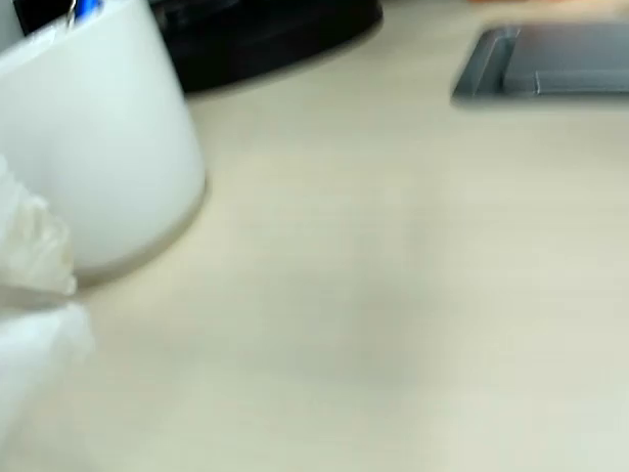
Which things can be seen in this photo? A white cup-like container with something blue in it, a black rounded base, a dark flat rectangular object, and crumpled white material sit on a pale surface.
Out of point column 568, row 206 and the mug at column 94, row 143, which one is the farther away? Use a full sentence. Comparing the mug at column 94, row 143 and point column 568, row 206, the more distant object is the mug at column 94, row 143.
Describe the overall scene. The photo is a slightly blurry view of a pale tabletop that is mostly empty in the middle. Objects are gathered near the edges, with a white container and crumpled white material on the left, a black rounded base behind, and a dark flat object at the upper right.
If I drew a straight line from point column 362, row 158 to the mug at column 94, row 143, how long would it be (mm)? Use a full sentence. The distance of point column 362, row 158 from the mug at column 94, row 143 is about 84 mm.
Which is the more distant of point column 416, row 269 and point column 362, row 158? Use a full sentence. Given point column 416, row 269 and point column 362, row 158, the farther one from the lens is point column 362, row 158.
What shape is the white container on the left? Roughly cylindrical, like a cup
